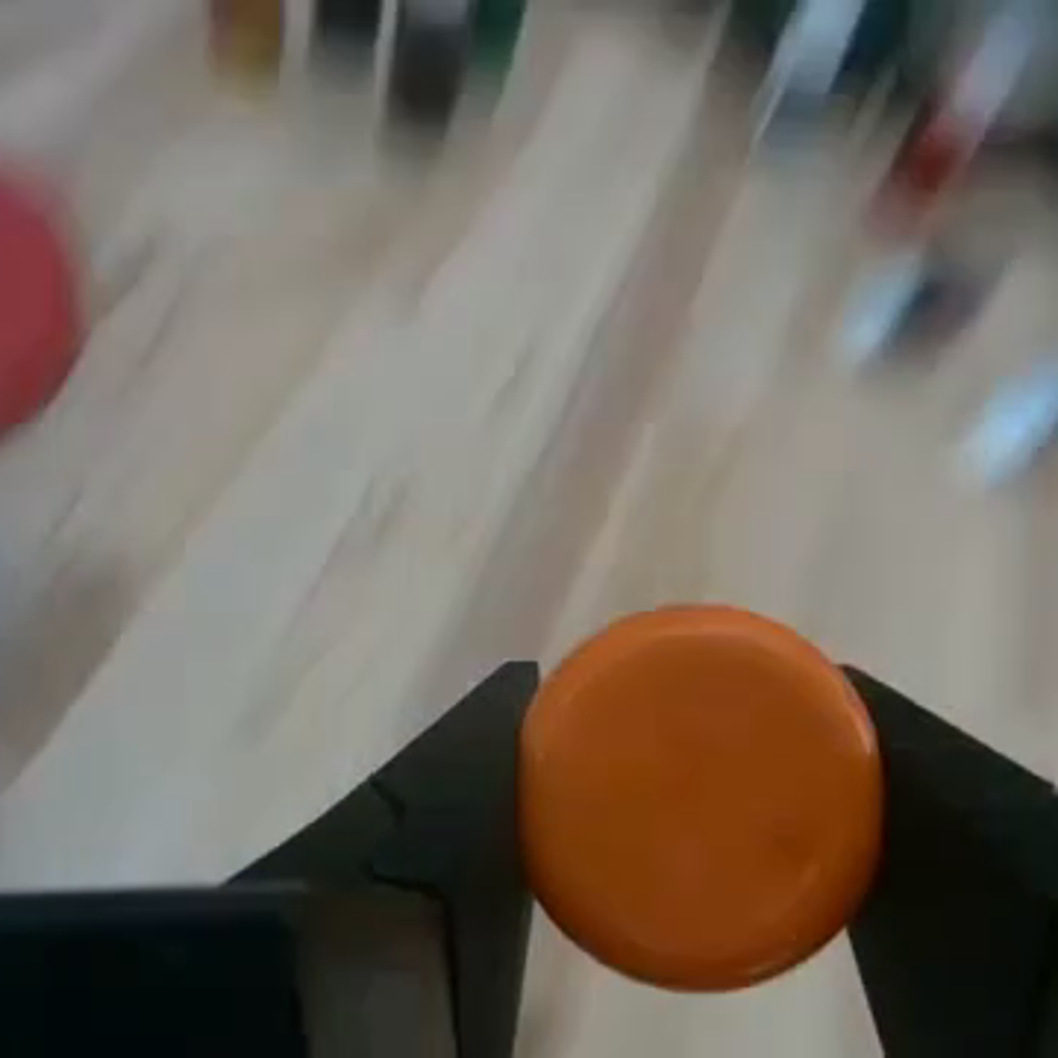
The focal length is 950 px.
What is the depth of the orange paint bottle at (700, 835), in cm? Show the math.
Real size ≈ 3.2 cm
Endpoints: (700, 606), (700, 991)
Size in pixels = 991 − 606 = 385 px
Depth = focal length × real size ÷ size in pixels = 950 × 3.2 ÷ 385 = 7.9 cm
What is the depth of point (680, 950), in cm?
7.7
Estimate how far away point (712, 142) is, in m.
0.54
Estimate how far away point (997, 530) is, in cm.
45.1
